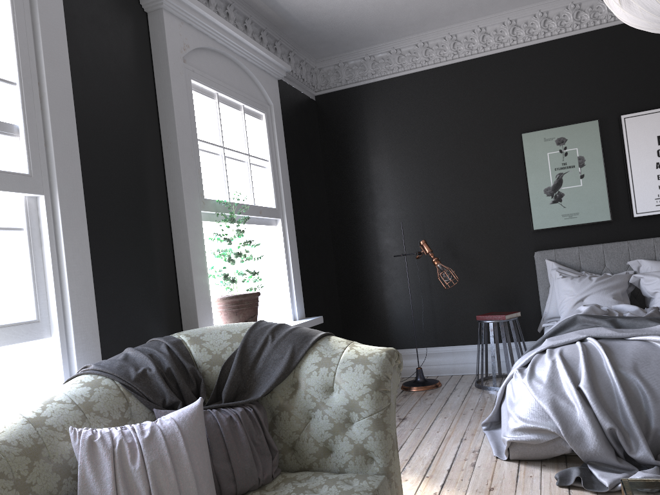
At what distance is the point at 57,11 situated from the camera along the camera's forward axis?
10.1 feet

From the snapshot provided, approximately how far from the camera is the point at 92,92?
3.45m

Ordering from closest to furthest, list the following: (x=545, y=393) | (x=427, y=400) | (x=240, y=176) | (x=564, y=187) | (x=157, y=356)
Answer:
(x=157, y=356) → (x=545, y=393) → (x=240, y=176) → (x=427, y=400) → (x=564, y=187)

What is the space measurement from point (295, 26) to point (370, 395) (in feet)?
14.8

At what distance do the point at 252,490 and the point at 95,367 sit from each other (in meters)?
0.88

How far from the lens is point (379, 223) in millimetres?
6828

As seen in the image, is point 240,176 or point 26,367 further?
point 240,176

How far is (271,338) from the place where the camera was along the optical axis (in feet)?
9.39

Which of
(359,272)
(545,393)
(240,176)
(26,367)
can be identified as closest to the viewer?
(26,367)

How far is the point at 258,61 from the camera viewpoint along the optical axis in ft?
17.2

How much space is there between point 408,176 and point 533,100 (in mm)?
1571

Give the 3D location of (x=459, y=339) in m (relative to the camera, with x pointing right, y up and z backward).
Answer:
(1.48, -0.92, -6.53)

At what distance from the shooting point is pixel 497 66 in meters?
6.31

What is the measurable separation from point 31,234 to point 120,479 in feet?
4.72

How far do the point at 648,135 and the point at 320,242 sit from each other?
3607mm

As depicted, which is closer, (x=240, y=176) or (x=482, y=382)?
(x=240, y=176)

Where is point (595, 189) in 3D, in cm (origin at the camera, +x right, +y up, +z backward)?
(276, 72, -596)

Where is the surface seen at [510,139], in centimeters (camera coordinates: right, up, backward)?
(199, 131, -629)

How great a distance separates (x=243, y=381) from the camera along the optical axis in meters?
2.77

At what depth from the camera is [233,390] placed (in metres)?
2.71

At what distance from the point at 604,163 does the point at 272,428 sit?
4.78 metres

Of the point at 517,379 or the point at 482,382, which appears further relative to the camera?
the point at 482,382

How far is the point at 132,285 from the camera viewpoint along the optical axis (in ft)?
11.8
